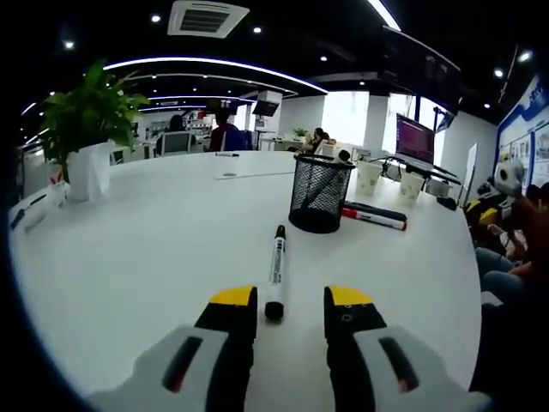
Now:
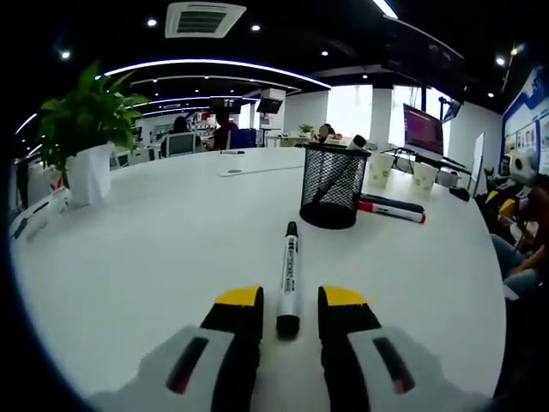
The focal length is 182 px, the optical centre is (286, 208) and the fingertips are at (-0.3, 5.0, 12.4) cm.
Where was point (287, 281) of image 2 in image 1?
[274, 275]
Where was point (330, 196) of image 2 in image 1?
[318, 202]
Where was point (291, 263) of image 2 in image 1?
[278, 260]
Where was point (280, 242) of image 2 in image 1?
[269, 243]
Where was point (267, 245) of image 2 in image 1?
[257, 245]
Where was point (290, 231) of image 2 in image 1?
[279, 233]
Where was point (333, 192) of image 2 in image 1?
[320, 199]
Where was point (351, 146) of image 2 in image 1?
[336, 159]
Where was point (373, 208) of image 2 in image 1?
[357, 215]
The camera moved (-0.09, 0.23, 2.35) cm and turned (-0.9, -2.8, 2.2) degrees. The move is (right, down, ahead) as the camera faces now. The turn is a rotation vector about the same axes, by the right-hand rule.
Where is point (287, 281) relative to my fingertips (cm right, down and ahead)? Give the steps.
Match in image 1: (274, 275)
Lens distortion: small
Without the rotation = (274, 275) rotated by (0.9, 2.8, -2.2) degrees = (285, 272)
Disparity in y = 272 - 281 = -9 px, too small to triangulate
Depth ≈ 12.2 cm
Right of the camera ≈ 0.0 cm
Down from the camera ≈ 5.2 cm
Offset = (right, down, depth) - fingertips = (0.0, 5.2, 12.2) - (-0.3, 5.0, 12.4) = (0.3, 0.2, -0.2) cm
Would closing now pinch that exact spot? yes
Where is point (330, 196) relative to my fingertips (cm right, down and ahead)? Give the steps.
Match in image 1: (318, 202)
Lens distortion: small
Without the rotation = (318, 202) rotated by (0.9, 2.8, -2.2) degrees = (327, 198)
Disparity in x = 327 - 330 = -3 px, too small to triangulate
Depth ≈ 20.5 cm
Right of the camera = (x - centre x) · depth / focal length = (330 - 286) · 20.5 / 182 = 5.0 cm
Down from the camera = (y - centre y) · depth / focal length = (196 - 208) · 20.5 / 182 = -1.4 cm
Offset = (right, down, depth) - fingertips = (5.0, -1.4, 20.5) - (-0.3, 5.0, 12.4) = (5.3, -6.4, 8.1) cm
Would closing now pinch that exact spot? no
